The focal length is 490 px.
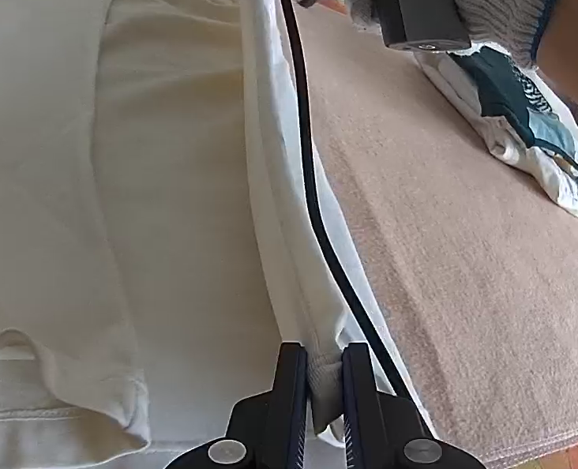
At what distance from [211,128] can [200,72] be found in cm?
5.3

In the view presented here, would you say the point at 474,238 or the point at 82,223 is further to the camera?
the point at 474,238

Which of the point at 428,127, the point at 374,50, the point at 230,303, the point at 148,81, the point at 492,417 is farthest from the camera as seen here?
the point at 374,50

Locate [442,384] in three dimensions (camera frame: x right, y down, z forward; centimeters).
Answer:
(6.5, 6.5, 19.6)

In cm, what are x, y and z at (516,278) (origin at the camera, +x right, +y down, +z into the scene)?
(14.6, 2.9, 28.9)

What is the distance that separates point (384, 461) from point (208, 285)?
10.9 centimetres

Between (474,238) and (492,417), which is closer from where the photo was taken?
(492,417)

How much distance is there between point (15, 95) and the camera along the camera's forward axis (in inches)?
7.41

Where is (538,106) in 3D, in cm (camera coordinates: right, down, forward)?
(27.7, -14.3, 47.8)

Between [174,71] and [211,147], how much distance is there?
66 millimetres

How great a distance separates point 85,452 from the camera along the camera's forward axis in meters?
0.113

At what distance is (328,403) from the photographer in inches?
4.31

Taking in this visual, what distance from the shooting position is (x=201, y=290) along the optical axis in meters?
0.170

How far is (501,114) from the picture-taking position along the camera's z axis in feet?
1.219

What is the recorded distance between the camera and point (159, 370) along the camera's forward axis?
141mm

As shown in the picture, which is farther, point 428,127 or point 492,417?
point 428,127

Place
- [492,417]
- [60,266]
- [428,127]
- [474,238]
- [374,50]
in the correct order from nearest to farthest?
1. [60,266]
2. [492,417]
3. [474,238]
4. [428,127]
5. [374,50]

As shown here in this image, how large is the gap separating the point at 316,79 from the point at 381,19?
0.471 feet

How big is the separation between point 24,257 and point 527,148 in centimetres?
42.2

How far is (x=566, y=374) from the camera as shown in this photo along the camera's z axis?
0.791 feet

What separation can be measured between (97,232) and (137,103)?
8.9cm

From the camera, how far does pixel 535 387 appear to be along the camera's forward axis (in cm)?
22.1

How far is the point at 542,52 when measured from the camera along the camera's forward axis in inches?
6.91
